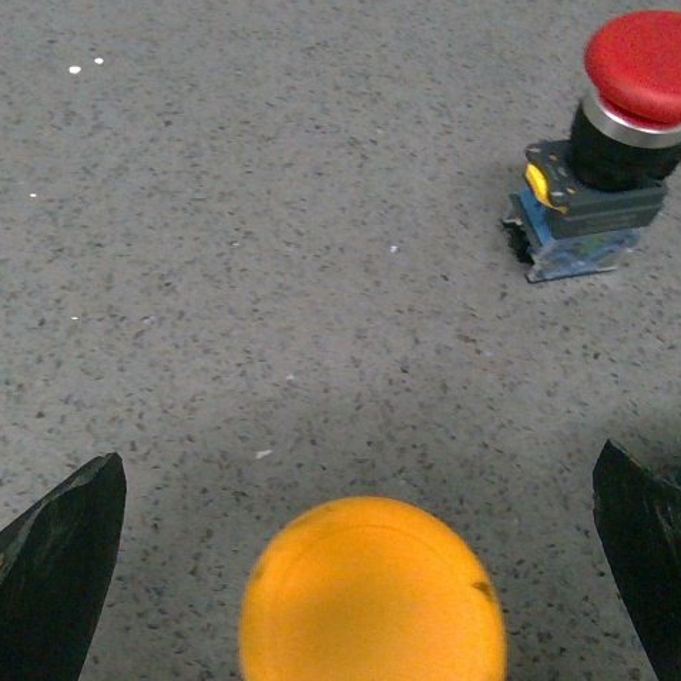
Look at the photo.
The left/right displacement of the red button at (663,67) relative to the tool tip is 79 mm right.
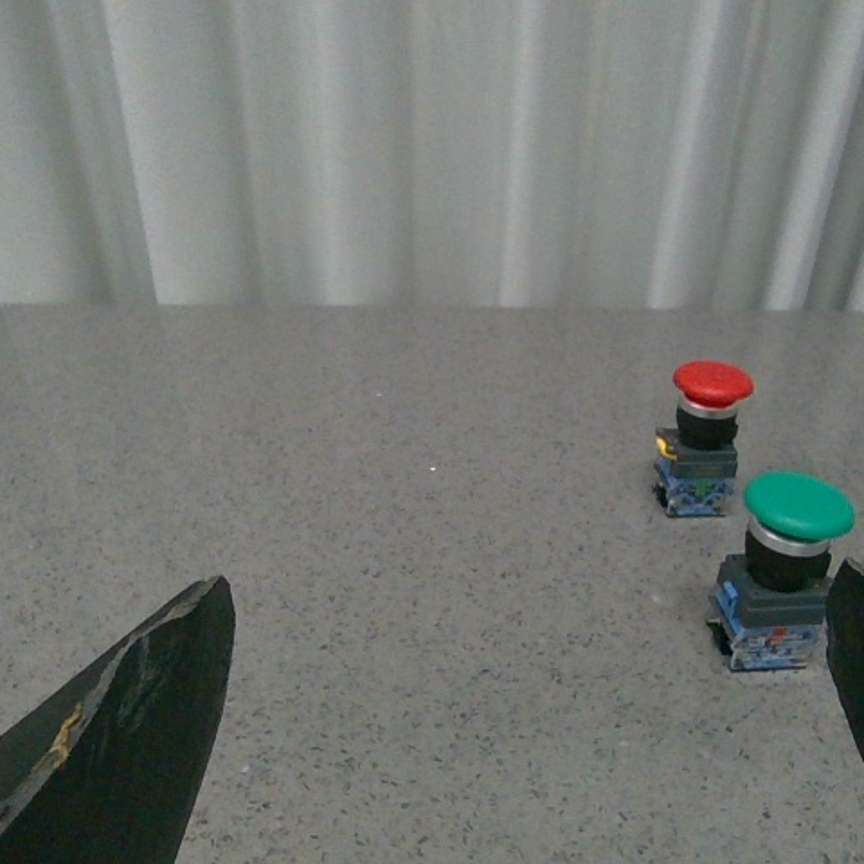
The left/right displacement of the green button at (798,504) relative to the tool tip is 116 mm right.
